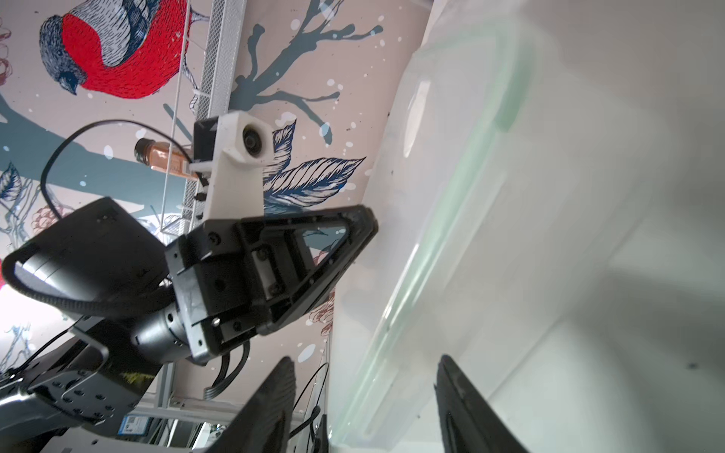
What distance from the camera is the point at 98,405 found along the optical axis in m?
0.18

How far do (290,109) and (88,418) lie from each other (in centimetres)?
48.4

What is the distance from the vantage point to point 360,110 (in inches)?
20.78

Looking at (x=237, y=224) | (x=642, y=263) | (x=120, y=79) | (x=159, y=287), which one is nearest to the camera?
(x=642, y=263)

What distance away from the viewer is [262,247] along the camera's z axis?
0.14 meters

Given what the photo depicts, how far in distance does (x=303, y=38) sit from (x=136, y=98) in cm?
33.3

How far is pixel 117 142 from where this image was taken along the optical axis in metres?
0.50

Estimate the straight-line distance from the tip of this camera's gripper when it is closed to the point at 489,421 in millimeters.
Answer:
44

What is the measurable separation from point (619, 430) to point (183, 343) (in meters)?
0.22

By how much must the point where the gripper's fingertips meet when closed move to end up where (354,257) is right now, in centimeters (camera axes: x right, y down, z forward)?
(-0.5, -3.2, 5.5)

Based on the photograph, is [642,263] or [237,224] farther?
[237,224]

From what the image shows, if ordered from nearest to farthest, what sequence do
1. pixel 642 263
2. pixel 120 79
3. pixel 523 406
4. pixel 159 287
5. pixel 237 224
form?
pixel 642 263 → pixel 523 406 → pixel 237 224 → pixel 159 287 → pixel 120 79

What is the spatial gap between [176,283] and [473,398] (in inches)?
5.62

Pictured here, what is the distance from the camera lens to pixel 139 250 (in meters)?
0.16

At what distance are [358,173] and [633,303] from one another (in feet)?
1.66

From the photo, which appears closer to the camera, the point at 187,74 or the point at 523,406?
the point at 523,406

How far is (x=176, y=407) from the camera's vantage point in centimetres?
69.6

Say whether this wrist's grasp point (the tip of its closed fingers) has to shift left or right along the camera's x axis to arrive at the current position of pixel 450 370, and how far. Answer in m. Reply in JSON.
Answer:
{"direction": "right", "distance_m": 0.029}

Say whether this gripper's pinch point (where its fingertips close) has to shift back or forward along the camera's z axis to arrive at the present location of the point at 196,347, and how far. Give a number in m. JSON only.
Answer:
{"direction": "forward", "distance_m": 0.035}

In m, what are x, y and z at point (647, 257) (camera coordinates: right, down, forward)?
(0.095, 0.010, 0.085)

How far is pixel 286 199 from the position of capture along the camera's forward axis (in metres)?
0.57

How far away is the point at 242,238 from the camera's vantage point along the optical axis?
5.57 inches

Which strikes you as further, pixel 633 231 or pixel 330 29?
pixel 330 29

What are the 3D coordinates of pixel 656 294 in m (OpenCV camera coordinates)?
(0.094, 0.021, 0.081)

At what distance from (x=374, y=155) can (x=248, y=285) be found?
45.8cm

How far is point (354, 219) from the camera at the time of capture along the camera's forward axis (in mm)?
136

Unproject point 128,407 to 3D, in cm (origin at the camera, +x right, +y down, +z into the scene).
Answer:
(-16.7, 12.2, 18.1)
